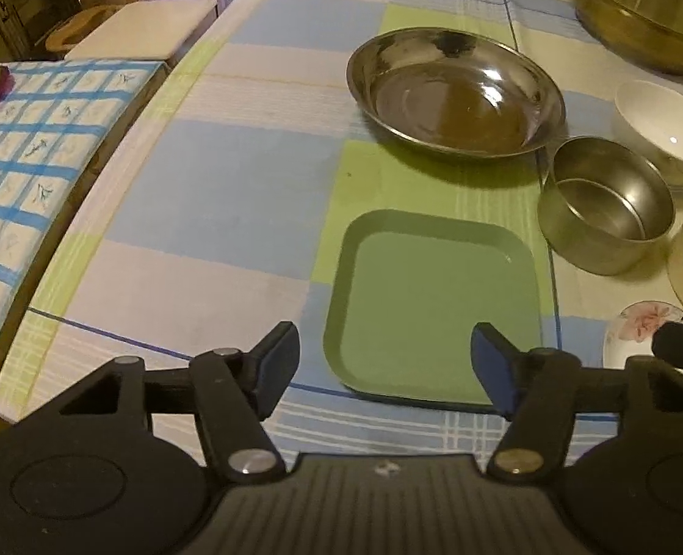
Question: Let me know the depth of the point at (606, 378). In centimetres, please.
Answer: About 8.4 centimetres.

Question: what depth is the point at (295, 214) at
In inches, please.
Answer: About 13.8 inches.

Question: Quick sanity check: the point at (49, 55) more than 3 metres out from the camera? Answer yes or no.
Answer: no

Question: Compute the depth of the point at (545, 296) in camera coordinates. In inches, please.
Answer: 12.2 inches.

